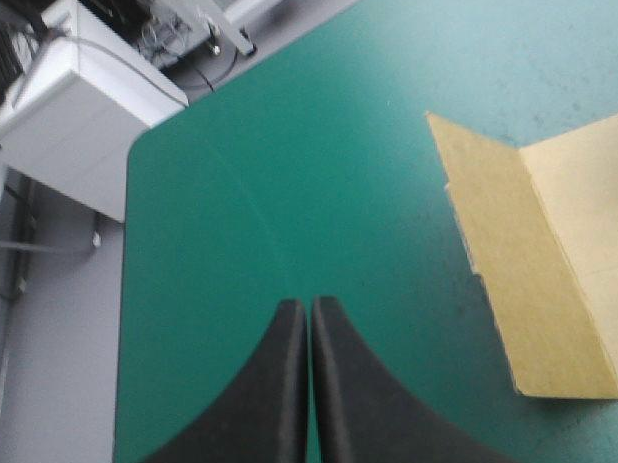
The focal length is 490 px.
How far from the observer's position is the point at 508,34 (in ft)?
1.276

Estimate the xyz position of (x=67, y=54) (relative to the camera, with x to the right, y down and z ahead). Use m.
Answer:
(-0.645, -0.474, 1.300)

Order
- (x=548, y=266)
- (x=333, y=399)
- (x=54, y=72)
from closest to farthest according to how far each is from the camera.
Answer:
1. (x=333, y=399)
2. (x=548, y=266)
3. (x=54, y=72)

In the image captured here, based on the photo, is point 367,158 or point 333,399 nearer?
point 333,399

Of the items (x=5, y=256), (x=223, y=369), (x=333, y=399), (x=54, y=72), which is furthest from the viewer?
(x=5, y=256)

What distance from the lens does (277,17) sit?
183.7 cm

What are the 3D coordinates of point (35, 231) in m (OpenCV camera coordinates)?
(-1.144, -0.001, 2.074)

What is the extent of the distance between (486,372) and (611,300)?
8.3 cm

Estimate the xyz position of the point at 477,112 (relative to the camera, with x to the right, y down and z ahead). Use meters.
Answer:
(0.128, -0.091, 0.375)

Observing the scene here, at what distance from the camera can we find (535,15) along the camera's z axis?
384 mm

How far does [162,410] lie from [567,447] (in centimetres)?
29.5

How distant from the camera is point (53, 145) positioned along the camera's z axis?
1.424 m

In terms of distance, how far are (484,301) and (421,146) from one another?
0.429 feet

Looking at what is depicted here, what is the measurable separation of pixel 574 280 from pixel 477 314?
0.198 ft

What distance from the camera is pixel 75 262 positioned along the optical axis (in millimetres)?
1897

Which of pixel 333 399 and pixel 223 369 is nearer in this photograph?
pixel 333 399

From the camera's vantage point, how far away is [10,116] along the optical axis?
1.306 m

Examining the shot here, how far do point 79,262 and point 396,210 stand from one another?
177.7cm

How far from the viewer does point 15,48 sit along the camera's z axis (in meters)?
1.382

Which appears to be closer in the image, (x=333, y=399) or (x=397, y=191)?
(x=333, y=399)

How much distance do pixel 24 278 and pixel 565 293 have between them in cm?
215.4

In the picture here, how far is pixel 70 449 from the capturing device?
5.111 feet

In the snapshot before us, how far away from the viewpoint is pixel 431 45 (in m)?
0.420
